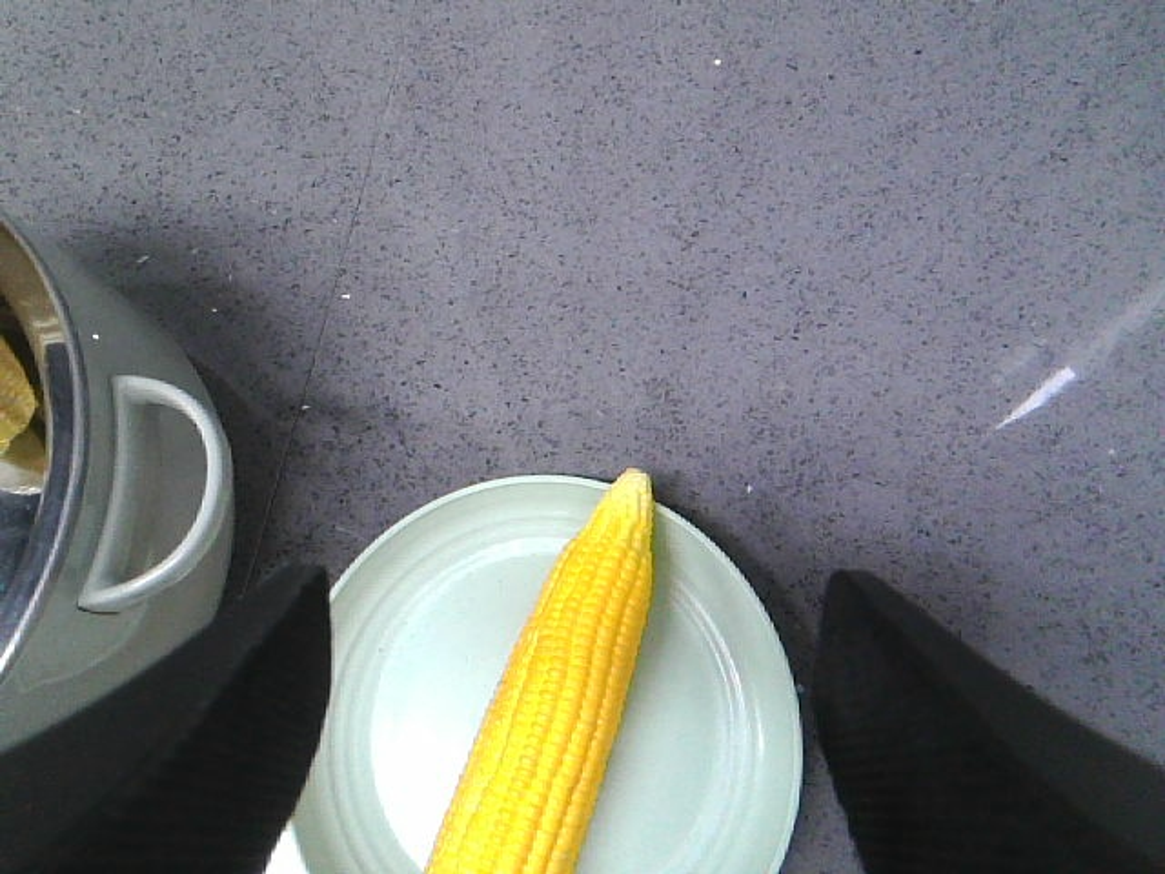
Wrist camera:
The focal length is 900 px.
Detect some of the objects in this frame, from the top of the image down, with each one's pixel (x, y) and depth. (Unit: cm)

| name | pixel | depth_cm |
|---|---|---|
| gray metal pot | [121, 554] | 27.8 |
| light green plate | [703, 774] | 35.3 |
| yellow corn cob | [525, 800] | 31.5 |

